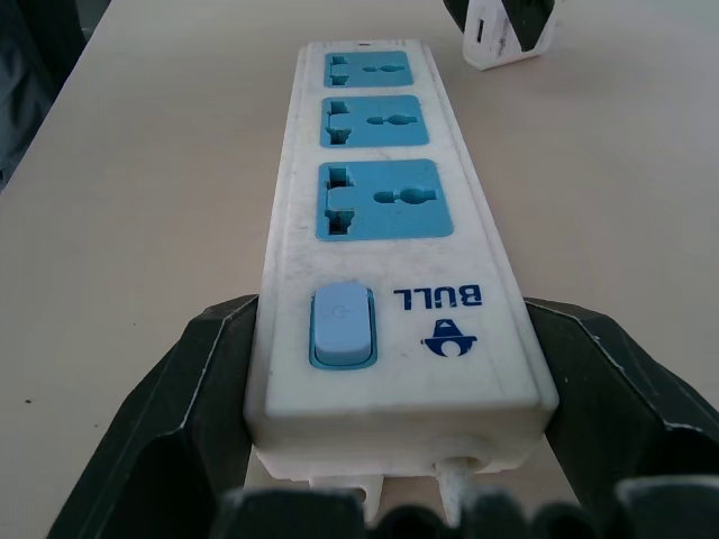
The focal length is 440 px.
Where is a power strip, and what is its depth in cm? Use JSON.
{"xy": [398, 359], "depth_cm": 7.8}
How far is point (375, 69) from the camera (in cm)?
16.2
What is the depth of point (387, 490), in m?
0.100
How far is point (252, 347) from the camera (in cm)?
8.0
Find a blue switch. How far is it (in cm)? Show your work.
Pixel: (343, 305)
Edge pixels: (311, 326), (373, 326)
Apparent size = 373 - 311 = 62 px
True size ≈ 1.1 cm
Depth = focal length · true size / apparent size = 440 · 1.1 / 62 = 7.8 cm
